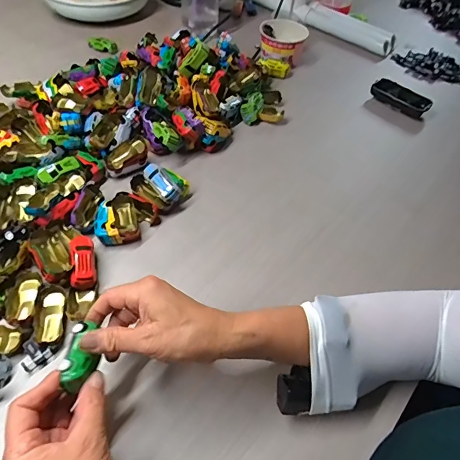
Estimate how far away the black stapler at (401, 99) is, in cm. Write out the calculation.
Endpoints: (372, 84), (427, 111)
Physical size ≈ 11.1 cm
Size in pixels = √((427 - 372)² + (111 - 84)²) = 61 px
Focal length ≈ 390 px
Distance = focal length · physical size / size in pixels = 390 · 11.1 / 61 = 71.0 cm
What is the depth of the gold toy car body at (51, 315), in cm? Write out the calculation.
Endpoints: (51, 285), (48, 345)
Physical size ≈ 6.6 cm
Size in pixels = √((51 - 48)² + (345 - 285)²) = 60 px
Distance = focal length · physical size / size in pixels = 390 · 6.6 / 60 = 42.9 cm
